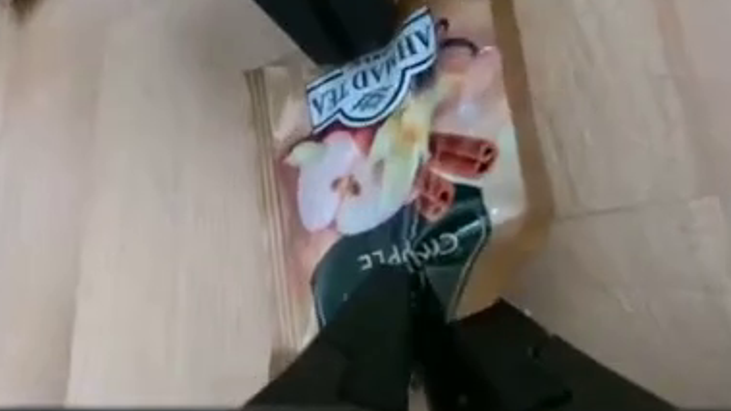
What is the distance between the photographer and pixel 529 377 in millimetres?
67

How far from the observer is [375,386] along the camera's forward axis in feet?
0.21

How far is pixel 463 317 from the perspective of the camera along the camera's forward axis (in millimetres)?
83

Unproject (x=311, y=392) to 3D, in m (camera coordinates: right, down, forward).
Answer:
(-0.005, 0.018, 0.063)

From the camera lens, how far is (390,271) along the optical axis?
95mm

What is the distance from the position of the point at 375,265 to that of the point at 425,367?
0.02 m

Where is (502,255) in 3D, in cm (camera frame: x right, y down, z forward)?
(1.9, 0.7, 8.7)

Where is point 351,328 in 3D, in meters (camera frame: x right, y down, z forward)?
(-0.002, 0.015, 0.078)

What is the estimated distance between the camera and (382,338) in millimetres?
75

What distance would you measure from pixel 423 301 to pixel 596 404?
0.107ft

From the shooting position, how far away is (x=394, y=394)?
2.49 inches

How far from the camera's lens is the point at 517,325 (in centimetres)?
7.9

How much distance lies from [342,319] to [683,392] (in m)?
0.05

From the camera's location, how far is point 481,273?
0.287 ft

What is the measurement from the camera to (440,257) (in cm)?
9.1
